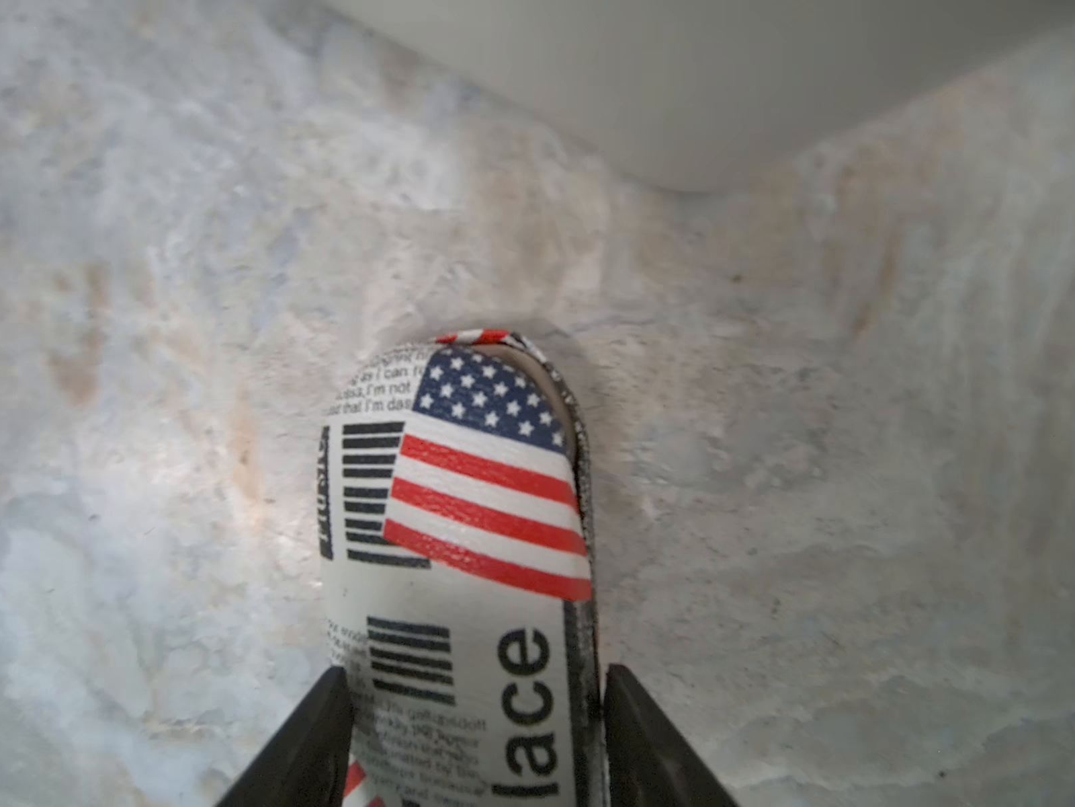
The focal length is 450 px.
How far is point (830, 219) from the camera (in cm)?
11.4
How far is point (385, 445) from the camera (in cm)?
8.1
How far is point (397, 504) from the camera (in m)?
0.08
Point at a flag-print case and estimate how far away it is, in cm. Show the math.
Position in the image: (453, 475)
Opposite edges: (323, 578), (590, 565)
Apparent span = √((590 - 323)² + (578 - 565)²) = 267 px
Physical span ≈ 4.9 cm
Depth = focal length · physical span / apparent span = 450 · 4.9 / 267 = 8.3 cm
